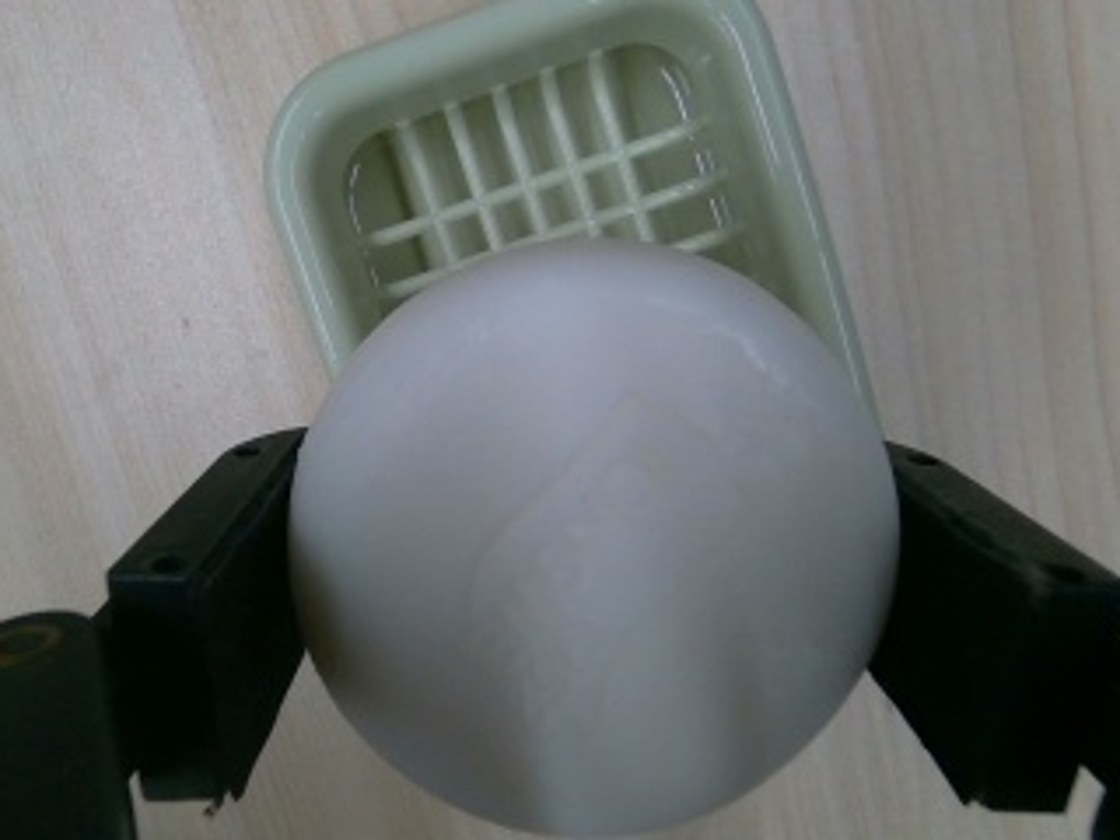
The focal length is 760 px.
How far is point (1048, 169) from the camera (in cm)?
15.2
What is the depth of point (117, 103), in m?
0.15
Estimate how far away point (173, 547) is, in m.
0.07
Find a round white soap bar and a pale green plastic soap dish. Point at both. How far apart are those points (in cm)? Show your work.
Round white soap bar: at (596, 516), depth ≈ 6.6 cm
Pale green plastic soap dish: at (540, 120), depth ≈ 13.6 cm
Gap in the image plane ≈ 6.2 cm
Depth gap = 13.6 − 6.6 = 7.0 cm
Straight-line distance = √(gap in the image plane² + depth gap²) = √(6.2² + 7.0²) = 9.4 cm
